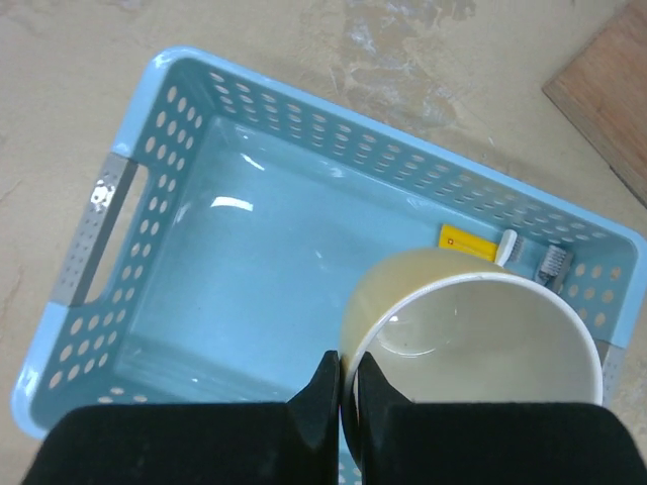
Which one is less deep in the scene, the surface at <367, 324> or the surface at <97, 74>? the surface at <367, 324>
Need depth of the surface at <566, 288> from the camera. 286 mm
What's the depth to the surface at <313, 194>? 311 mm
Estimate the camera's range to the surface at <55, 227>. 309 mm
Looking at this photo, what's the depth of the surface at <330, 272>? 310 mm
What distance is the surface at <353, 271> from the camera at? 310 mm
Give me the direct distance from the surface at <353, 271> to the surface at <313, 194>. 61 mm
